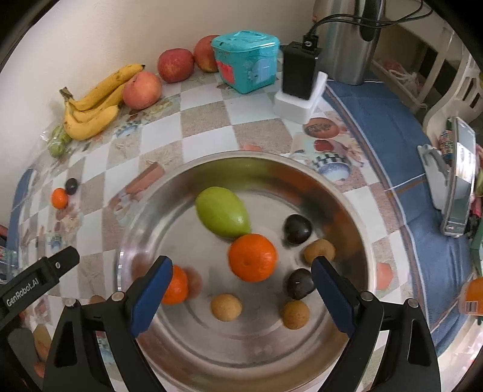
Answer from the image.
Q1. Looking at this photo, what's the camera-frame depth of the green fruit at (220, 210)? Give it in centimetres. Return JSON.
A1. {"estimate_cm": 15.1}

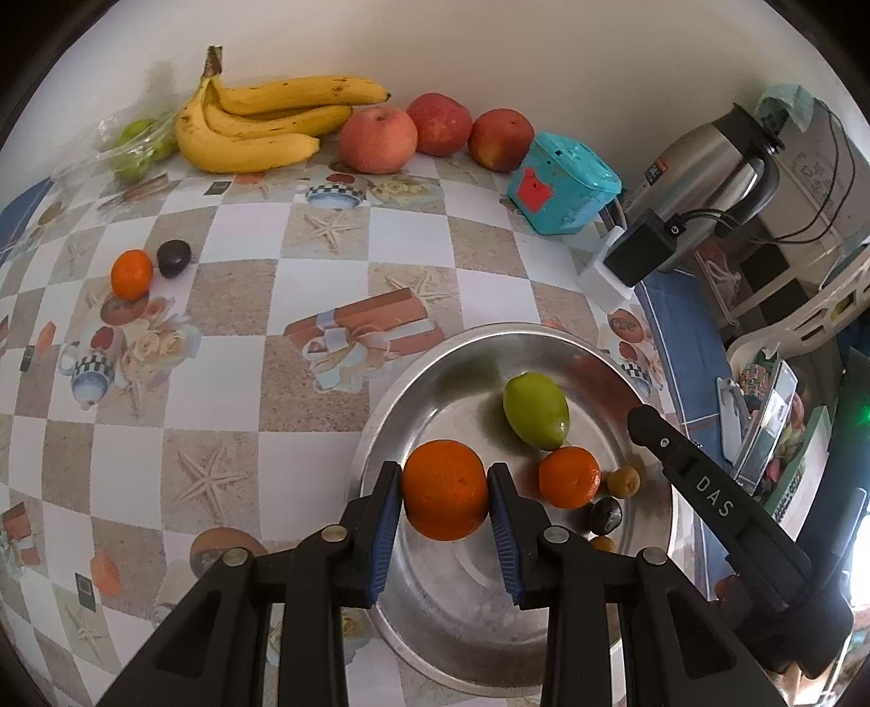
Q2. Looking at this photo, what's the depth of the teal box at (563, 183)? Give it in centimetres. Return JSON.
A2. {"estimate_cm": 24.1}

